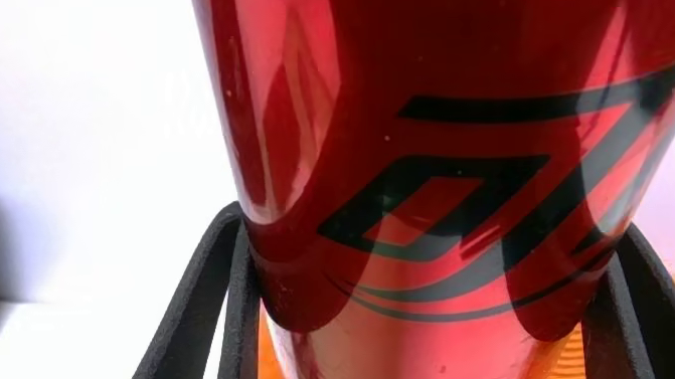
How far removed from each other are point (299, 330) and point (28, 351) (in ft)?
1.50

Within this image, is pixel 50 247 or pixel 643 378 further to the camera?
pixel 50 247

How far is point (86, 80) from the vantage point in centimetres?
40.0

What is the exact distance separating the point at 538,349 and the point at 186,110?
12.78 inches

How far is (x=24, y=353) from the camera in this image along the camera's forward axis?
48.7 centimetres

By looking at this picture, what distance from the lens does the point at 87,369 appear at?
0.47 m

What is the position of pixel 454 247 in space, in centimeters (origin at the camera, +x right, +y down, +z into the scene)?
(1.4, 0.7, 7.8)

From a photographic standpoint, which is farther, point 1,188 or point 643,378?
point 1,188

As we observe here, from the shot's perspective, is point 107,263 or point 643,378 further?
point 107,263

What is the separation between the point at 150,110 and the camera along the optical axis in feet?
1.31

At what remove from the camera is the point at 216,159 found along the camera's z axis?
407mm

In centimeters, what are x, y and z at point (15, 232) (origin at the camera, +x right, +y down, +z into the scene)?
(-24.0, 3.3, 49.2)

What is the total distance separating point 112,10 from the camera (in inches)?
14.53

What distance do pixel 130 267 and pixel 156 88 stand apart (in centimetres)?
15.6

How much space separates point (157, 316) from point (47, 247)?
0.312 ft

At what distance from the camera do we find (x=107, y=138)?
1.378 feet

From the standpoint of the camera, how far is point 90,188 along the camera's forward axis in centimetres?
44.8

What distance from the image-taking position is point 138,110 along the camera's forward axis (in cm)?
40.2

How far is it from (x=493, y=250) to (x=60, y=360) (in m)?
0.47

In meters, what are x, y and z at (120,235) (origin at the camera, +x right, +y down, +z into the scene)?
(-0.154, 0.034, 0.466)

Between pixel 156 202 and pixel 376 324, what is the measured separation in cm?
37.0
